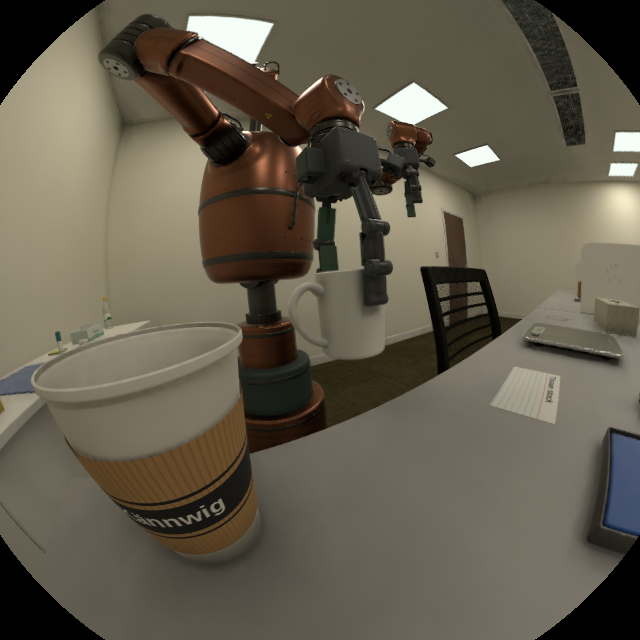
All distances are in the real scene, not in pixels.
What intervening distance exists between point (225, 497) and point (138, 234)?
2190 millimetres

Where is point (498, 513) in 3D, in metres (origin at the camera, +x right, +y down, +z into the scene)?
(0.102, 0.111, 0.070)

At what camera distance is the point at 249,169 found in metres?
0.512

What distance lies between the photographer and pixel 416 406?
208mm

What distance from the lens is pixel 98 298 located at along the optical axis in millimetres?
1198

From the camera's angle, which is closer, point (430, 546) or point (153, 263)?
point (430, 546)

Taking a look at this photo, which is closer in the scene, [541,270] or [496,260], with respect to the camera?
[541,270]

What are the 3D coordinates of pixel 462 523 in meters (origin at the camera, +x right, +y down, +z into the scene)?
(0.078, 0.112, 0.075)

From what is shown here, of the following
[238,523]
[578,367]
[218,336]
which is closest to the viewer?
[238,523]

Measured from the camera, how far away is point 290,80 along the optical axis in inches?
47.90

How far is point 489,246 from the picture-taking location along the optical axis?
3.879 meters

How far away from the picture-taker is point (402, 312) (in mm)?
2990

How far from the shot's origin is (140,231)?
145.5cm

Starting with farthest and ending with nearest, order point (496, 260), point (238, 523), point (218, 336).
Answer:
point (496, 260)
point (218, 336)
point (238, 523)

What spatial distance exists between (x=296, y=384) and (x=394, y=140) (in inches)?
31.75

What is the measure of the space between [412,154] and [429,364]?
2.038 meters

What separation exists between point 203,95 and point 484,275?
3.250 feet

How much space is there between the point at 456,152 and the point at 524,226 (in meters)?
2.260

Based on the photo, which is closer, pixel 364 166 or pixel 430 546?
pixel 430 546

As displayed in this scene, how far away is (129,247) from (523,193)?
610.2 cm

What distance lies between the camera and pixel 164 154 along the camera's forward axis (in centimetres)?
140.4

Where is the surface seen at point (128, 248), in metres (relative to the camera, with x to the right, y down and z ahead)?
(-1.612, -0.602, 1.423)

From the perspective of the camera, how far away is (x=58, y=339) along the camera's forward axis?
0.468m
